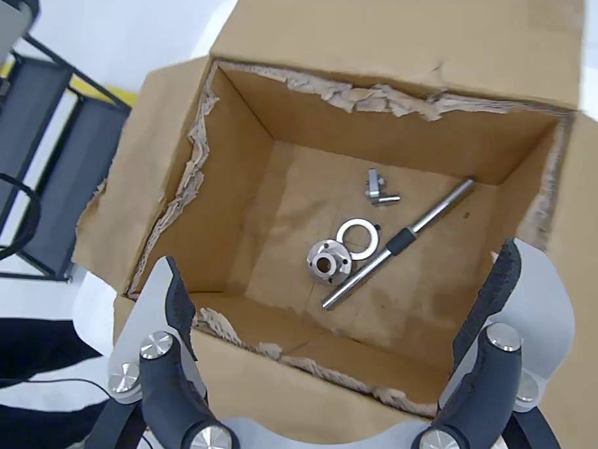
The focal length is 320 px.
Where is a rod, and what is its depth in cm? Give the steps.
Pixel: (407, 234)
Edges: (322, 308), (472, 180)
Apparent size = sqrt((472 - 322)**2 + (308 - 180)**2) = 197 px
Physical size ~ 22.9 cm
Depth = focal length * physical size / apparent size = 320 * 22.9 / 197 = 37.2 cm
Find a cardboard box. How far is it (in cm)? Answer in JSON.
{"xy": [431, 78], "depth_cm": 23.6}
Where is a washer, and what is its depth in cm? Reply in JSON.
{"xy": [366, 224], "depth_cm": 37.6}
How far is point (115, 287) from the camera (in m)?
0.275
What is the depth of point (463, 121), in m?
0.259
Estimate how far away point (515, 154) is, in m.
0.285
